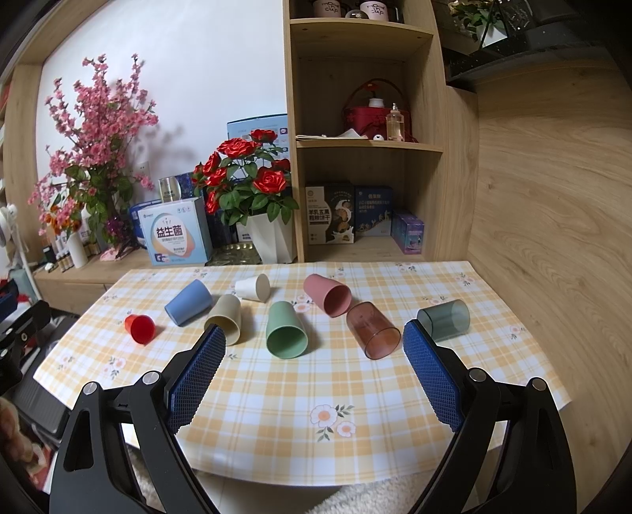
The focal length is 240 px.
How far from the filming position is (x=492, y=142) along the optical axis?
461 millimetres

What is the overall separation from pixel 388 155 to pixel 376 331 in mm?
776

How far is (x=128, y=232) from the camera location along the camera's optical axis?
0.971 metres

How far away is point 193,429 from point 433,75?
96.8cm

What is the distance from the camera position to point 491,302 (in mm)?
486

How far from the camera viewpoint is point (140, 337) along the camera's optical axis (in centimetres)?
41.2

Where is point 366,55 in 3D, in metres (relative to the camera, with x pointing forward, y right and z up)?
(0.637, 0.200, 0.756)

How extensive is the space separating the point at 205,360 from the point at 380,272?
2.030ft

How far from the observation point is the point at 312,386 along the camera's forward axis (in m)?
0.345

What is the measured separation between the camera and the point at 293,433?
0.893ft

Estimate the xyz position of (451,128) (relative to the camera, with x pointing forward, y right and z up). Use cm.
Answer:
(52.3, 38.7, 37.1)

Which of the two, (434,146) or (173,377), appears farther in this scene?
(434,146)

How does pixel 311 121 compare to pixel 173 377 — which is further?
pixel 311 121

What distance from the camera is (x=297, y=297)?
0.570 metres

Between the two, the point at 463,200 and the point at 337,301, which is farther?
the point at 463,200

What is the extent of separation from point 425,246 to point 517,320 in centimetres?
40.7

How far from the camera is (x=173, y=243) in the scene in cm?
79.9
